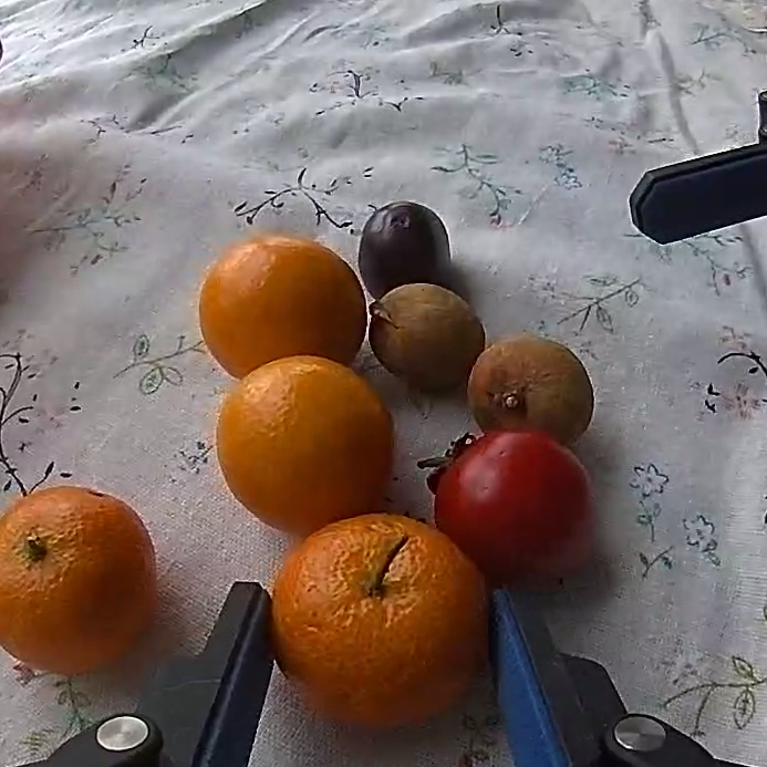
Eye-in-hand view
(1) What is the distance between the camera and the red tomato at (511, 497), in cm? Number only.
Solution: 12.7
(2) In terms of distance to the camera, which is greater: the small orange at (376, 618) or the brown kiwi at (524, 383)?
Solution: brown kiwi
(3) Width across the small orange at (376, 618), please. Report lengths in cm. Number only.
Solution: 3.6
